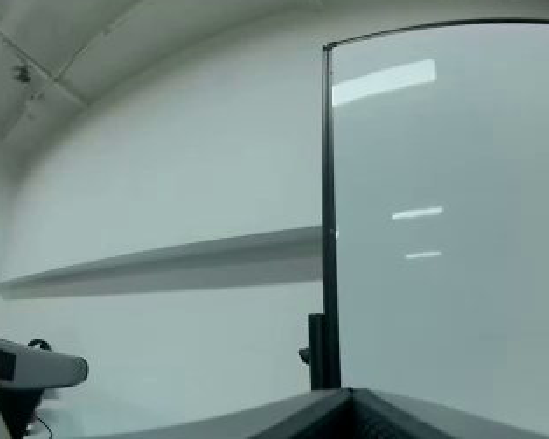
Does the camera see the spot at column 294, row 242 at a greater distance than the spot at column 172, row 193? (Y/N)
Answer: N
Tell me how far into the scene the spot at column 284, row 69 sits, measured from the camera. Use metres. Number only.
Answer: 1.30
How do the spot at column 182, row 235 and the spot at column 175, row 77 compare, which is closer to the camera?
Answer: spot at column 182, row 235
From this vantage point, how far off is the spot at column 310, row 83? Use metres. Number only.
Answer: 1.19
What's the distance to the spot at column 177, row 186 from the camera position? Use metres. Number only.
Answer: 1.26
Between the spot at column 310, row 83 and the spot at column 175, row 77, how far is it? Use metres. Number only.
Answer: 1.02
